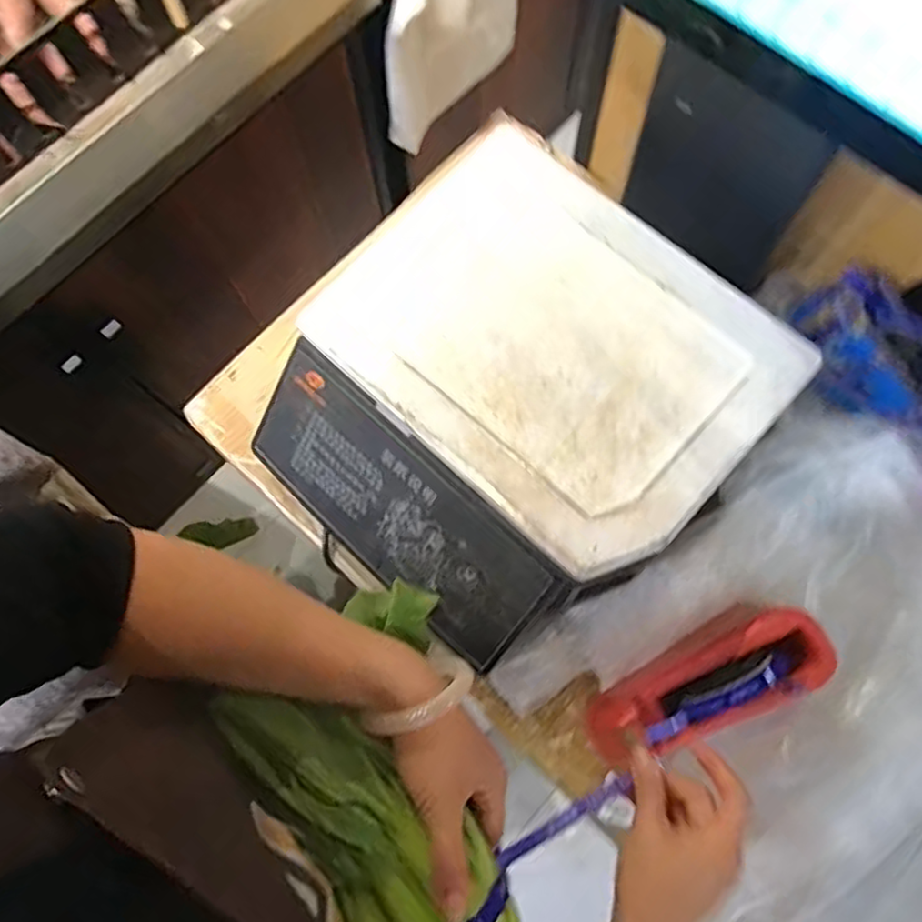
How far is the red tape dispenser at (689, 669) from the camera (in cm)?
59.5
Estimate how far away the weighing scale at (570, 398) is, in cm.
61.6
